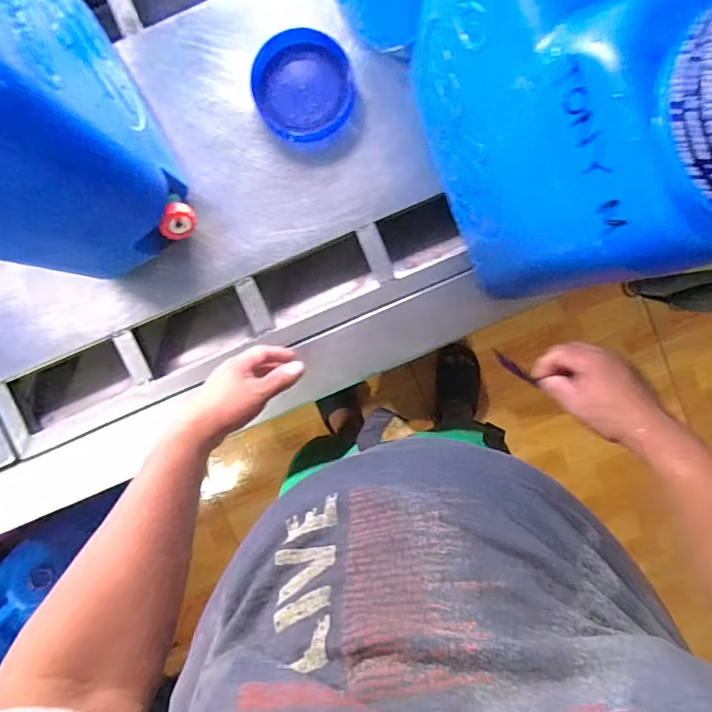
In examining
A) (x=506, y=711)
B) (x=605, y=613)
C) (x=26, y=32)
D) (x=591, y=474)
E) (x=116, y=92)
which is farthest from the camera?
(x=591, y=474)

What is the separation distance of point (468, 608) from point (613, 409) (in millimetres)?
271

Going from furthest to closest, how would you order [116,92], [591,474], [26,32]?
[591,474] > [116,92] > [26,32]

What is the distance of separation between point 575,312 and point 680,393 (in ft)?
1.276

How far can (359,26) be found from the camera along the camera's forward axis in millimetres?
611

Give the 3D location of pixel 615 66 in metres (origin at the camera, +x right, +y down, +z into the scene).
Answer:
(0.134, -0.150, 0.253)

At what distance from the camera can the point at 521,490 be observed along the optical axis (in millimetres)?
329

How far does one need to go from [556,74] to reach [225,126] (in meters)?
0.488

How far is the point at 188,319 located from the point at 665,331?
3.937 feet

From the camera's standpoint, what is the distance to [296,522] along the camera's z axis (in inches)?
12.80

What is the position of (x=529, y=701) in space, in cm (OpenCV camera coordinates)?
(7.7, 15.4, 21.6)

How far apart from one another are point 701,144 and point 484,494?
8.65 inches

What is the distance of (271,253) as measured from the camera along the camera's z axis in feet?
2.169

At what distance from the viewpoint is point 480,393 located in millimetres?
1333

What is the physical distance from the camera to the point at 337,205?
65.1cm

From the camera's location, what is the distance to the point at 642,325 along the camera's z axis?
122.9 centimetres

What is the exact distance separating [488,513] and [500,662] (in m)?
0.088

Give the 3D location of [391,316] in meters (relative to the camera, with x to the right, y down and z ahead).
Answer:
(0.048, -0.054, 0.669)

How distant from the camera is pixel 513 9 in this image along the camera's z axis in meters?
0.296

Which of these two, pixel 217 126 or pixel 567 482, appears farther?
pixel 567 482

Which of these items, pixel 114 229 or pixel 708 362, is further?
pixel 708 362

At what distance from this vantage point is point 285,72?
0.632 meters

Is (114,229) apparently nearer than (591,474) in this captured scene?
Yes
